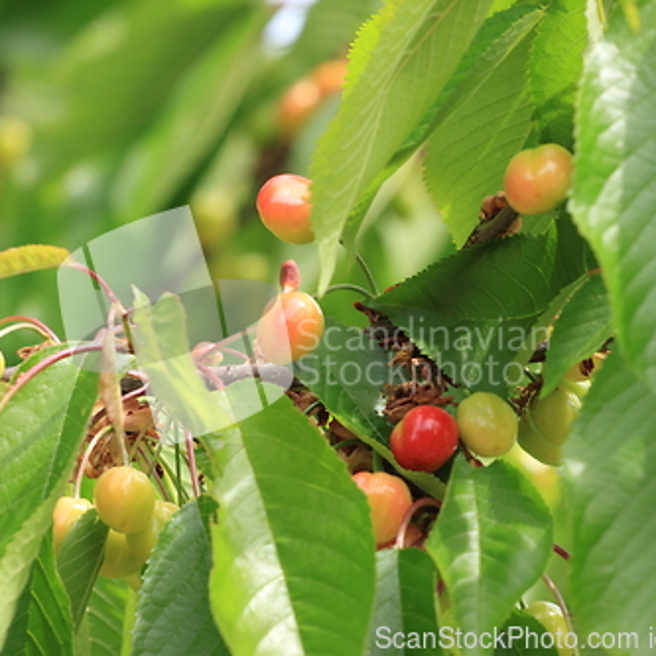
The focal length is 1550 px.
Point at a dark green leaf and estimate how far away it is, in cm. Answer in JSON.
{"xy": [627, 497], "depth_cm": 34.1}
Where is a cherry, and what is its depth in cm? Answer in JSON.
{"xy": [385, 503], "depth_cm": 39.1}
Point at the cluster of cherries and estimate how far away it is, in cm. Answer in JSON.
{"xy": [121, 521], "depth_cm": 40.5}
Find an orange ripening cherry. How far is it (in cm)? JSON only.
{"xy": [286, 207], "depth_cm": 40.9}
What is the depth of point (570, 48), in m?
0.395
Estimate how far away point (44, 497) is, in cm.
38.9
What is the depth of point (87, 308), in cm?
45.0
